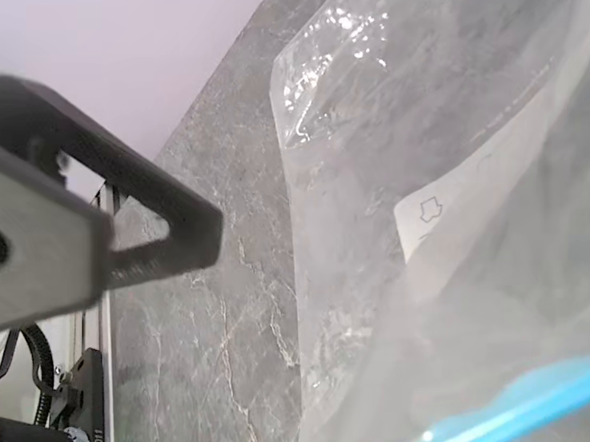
farther from camera: the surface at (x=234, y=202) or the surface at (x=120, y=156)?
=> the surface at (x=234, y=202)
Along the viewing direction, how far away is the surface at (x=503, y=12)?
=> ~25.1 centimeters
So which is further, the surface at (x=170, y=351) or the surface at (x=389, y=143)?
=> the surface at (x=170, y=351)
Tell me how far it is between the surface at (x=234, y=202) and the surface at (x=198, y=245).
=> ~21.6 centimeters
What margin of depth does the surface at (x=277, y=330) have over the surface at (x=198, y=245)?
=> ~12.5 centimeters
The surface at (x=389, y=143) and the surface at (x=503, y=12): distance?
=> ~7.1 centimeters
